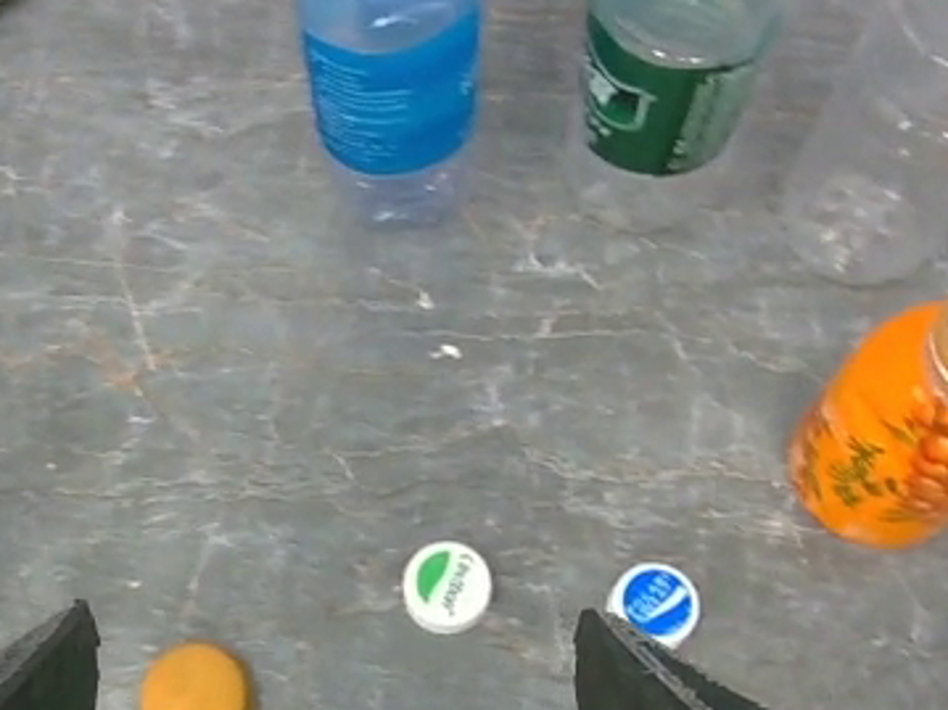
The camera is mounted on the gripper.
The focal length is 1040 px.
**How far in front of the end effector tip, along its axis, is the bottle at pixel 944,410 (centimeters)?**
About 13.1 centimeters, forward only.

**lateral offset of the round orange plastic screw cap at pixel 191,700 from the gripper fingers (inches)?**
2.1 inches left, more or less.

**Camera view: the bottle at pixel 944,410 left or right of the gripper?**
My answer: right.

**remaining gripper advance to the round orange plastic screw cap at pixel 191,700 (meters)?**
0.101 meters in the pointing direction.

